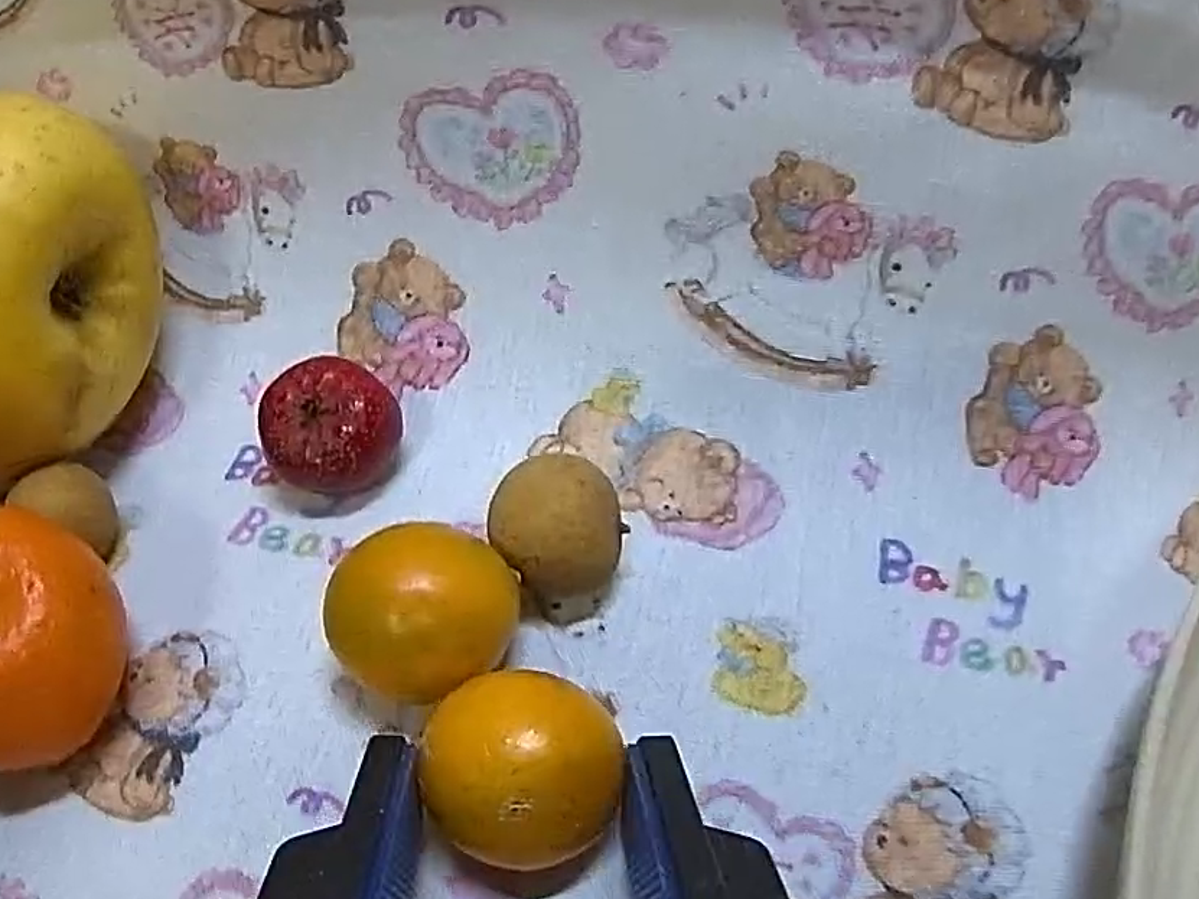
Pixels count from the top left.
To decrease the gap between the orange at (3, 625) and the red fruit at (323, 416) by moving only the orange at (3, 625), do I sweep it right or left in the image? Right.
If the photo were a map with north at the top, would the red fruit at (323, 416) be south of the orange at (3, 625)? No.
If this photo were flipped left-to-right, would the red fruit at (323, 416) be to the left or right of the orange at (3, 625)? Left.
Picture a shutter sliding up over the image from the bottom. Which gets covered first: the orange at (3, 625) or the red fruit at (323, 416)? The orange.
